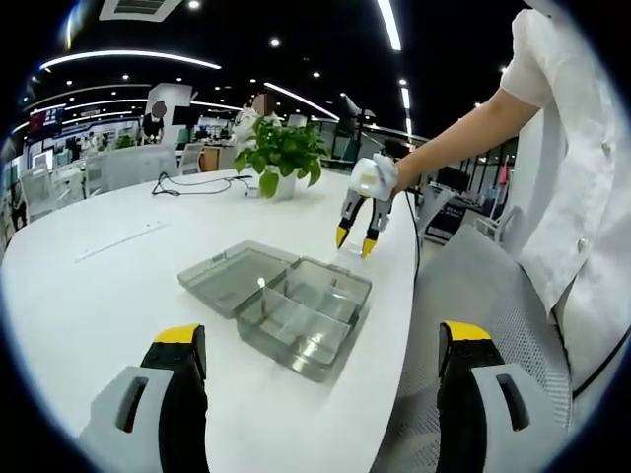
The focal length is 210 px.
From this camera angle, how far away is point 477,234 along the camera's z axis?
0.293 metres

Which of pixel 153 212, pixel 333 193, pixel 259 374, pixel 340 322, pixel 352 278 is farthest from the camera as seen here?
pixel 333 193

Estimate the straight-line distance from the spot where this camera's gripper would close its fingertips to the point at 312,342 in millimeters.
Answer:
129

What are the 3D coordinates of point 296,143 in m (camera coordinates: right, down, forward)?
(-0.078, -0.304, 0.633)

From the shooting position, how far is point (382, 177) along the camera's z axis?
0.307 meters

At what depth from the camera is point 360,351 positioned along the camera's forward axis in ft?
0.728

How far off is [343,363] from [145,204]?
0.720 metres

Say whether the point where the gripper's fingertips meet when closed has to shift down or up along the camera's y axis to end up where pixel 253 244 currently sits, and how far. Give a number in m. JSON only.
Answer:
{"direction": "up", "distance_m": 0.042}

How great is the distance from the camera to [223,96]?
13.514ft

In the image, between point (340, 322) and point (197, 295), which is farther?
point (340, 322)

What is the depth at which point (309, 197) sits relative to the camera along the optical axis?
0.855 meters

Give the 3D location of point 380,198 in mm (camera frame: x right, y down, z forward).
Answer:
(99, -62, 331)

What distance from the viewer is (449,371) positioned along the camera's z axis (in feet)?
0.205

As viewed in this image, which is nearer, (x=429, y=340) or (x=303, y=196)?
(x=429, y=340)

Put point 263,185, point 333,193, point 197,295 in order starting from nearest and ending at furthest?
point 197,295 → point 263,185 → point 333,193

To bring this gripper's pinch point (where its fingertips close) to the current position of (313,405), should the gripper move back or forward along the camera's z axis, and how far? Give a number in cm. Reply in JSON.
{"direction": "forward", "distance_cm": 3.4}

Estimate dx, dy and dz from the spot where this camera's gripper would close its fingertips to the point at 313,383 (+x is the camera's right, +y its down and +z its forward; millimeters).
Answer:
(-11, 93, 58)

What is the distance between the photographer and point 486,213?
213.7 cm

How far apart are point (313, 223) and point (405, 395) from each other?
48.9cm

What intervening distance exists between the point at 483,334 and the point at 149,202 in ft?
2.685

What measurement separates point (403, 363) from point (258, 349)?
187mm

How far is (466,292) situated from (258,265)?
319mm

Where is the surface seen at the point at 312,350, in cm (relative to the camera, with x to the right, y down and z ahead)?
(-0.9, 13.2, 21.3)

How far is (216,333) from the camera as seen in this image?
204mm

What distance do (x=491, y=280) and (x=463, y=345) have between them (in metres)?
0.213

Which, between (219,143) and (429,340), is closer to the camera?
(429,340)

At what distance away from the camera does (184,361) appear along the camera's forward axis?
0.062 metres
